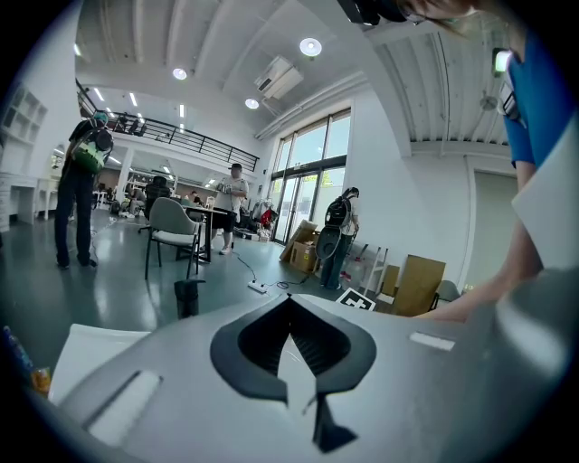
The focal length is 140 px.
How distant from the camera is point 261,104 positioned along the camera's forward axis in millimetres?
4501

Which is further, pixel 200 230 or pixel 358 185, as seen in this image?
pixel 358 185

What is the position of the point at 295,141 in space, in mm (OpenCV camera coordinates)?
(322, -3337, 4839)

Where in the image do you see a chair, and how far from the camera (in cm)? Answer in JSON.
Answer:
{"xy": [172, 237], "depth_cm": 109.8}

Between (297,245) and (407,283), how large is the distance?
1.998m

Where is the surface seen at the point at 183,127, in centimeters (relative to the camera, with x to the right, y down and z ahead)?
(-415.3, -398.9, 392.7)

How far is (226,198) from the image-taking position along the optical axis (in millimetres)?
2311

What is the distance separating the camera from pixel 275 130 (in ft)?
17.141

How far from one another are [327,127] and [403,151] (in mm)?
2716

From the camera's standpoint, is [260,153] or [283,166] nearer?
[283,166]

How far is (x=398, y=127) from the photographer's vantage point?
130.1cm

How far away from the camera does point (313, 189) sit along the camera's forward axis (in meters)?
3.883

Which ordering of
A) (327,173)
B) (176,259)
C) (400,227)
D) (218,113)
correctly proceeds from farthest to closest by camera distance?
1. (218,113)
2. (327,173)
3. (400,227)
4. (176,259)

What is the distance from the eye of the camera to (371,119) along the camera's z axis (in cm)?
232.0

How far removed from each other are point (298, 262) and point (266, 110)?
6333 millimetres

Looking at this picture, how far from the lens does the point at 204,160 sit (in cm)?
464.5

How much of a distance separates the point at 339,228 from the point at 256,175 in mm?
5443

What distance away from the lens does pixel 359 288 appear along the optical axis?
5.956ft
